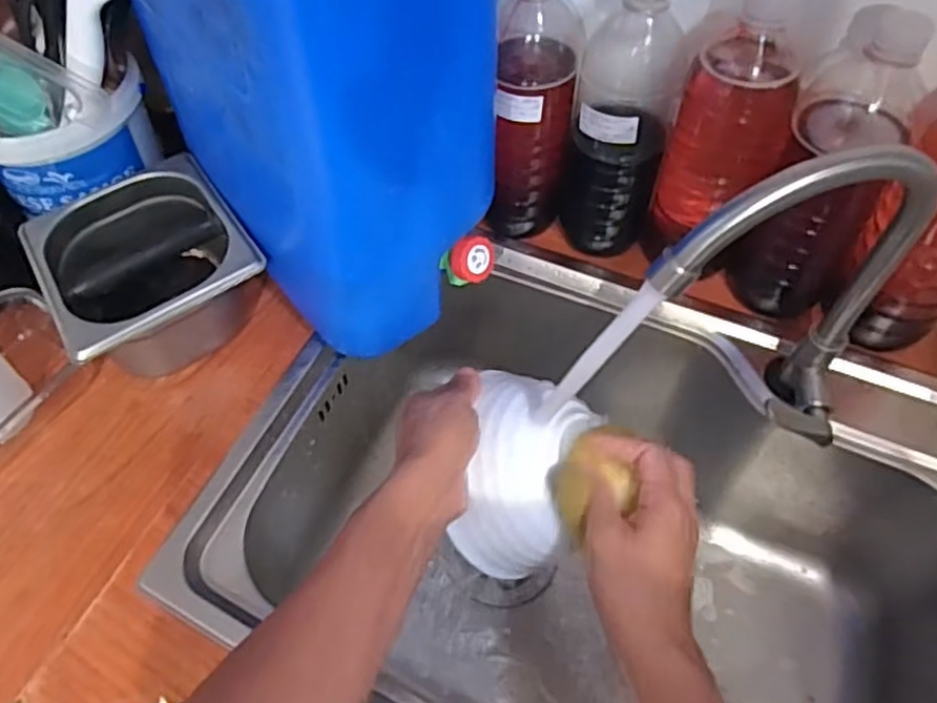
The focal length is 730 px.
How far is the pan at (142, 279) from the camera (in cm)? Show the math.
Edges: (59, 335), (259, 248)
Physical size ≈ 19.1 cm
Size in pixels = √((259 − 59)² + (335 − 248)²) = 218 px
Depth = focal length × physical size ÷ size in pixels = 730 × 19.1 ÷ 218 = 64.0 cm
